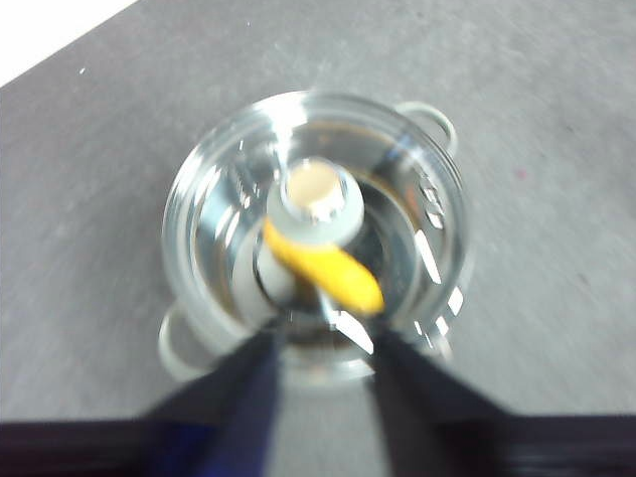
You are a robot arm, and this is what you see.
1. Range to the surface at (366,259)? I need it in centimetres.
43.6cm
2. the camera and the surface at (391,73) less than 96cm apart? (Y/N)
Y
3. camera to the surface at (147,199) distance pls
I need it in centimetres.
52.7cm
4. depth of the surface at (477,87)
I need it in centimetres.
56.6cm
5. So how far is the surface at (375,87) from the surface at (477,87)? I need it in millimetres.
126mm
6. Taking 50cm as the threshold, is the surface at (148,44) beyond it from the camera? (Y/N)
Y
